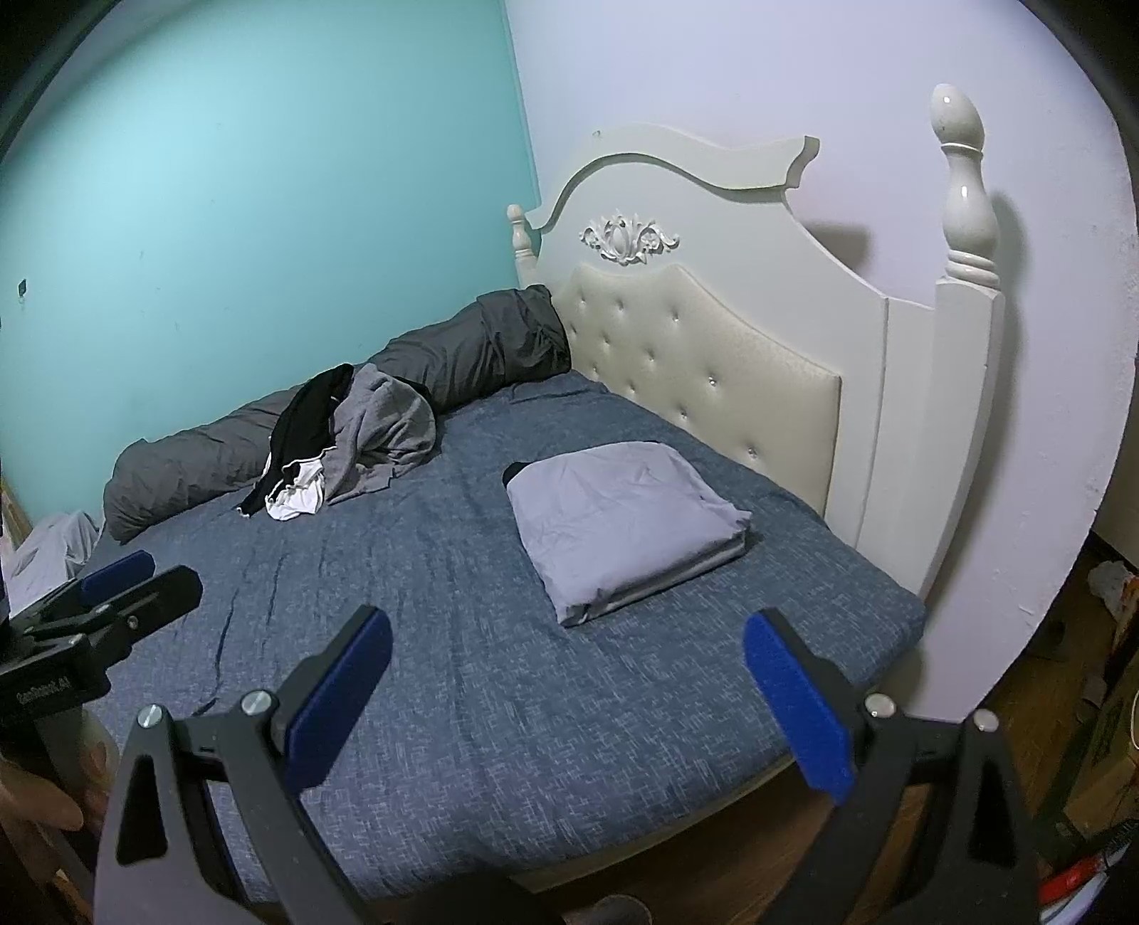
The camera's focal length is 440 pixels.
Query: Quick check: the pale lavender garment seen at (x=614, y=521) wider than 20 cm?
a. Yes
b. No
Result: a. Yes
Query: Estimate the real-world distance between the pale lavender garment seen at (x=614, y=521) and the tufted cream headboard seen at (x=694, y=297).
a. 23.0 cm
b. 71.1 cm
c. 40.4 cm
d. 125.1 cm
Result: c. 40.4 cm
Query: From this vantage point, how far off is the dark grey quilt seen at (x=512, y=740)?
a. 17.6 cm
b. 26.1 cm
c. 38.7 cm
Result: c. 38.7 cm
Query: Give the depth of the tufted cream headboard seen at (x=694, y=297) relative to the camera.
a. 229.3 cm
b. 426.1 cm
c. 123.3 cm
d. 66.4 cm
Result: d. 66.4 cm
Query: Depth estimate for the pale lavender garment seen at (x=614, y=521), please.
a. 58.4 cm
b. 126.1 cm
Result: a. 58.4 cm
